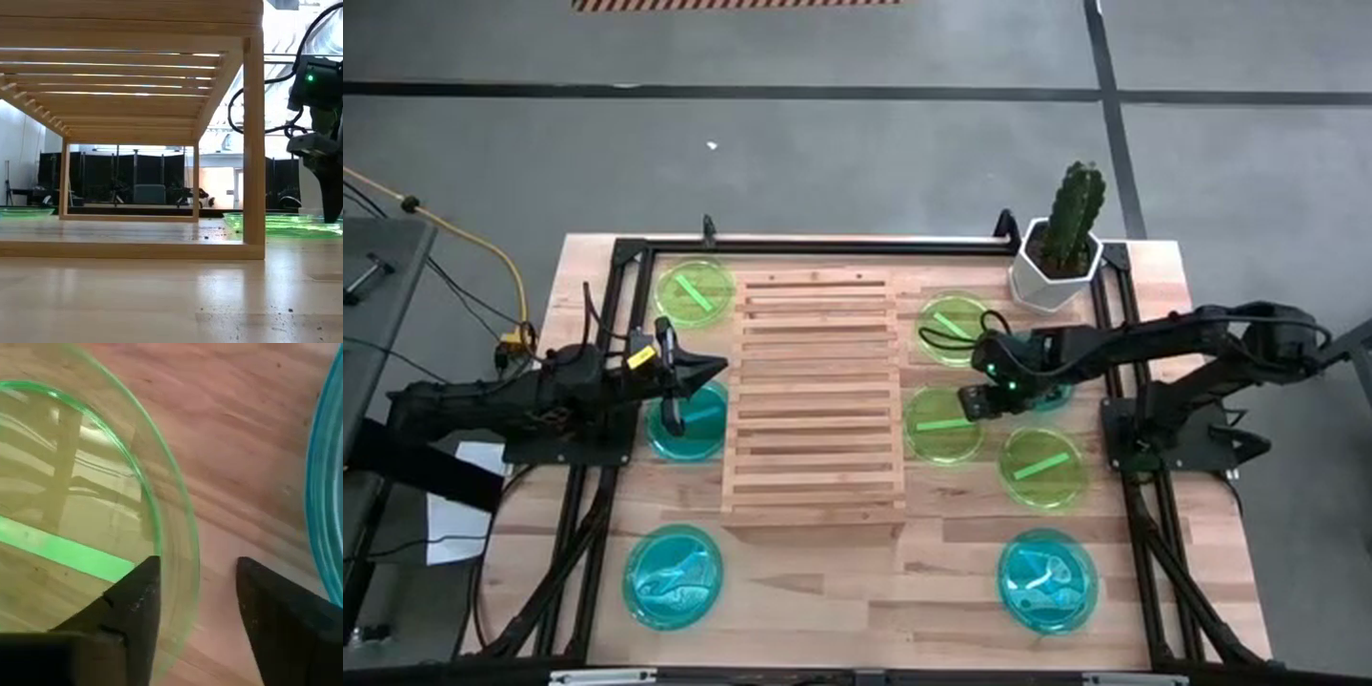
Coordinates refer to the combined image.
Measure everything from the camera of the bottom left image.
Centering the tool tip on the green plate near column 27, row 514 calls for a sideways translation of 7.4 centimeters left.
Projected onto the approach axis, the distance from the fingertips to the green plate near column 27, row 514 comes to 2.8 centimeters.
